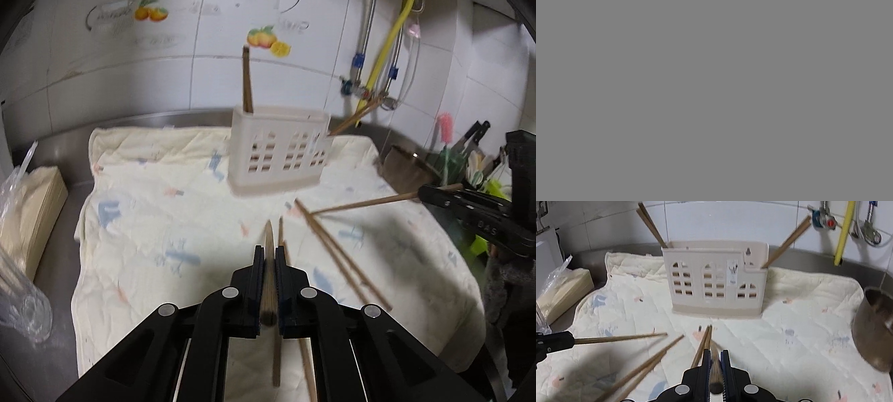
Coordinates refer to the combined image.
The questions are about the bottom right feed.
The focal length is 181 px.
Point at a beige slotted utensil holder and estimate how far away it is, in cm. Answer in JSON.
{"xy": [715, 284], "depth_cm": 32.7}
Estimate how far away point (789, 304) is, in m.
0.396
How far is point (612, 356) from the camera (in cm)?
28.6
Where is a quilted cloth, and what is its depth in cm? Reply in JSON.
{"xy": [796, 345], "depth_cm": 29.8}
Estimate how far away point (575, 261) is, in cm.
53.4
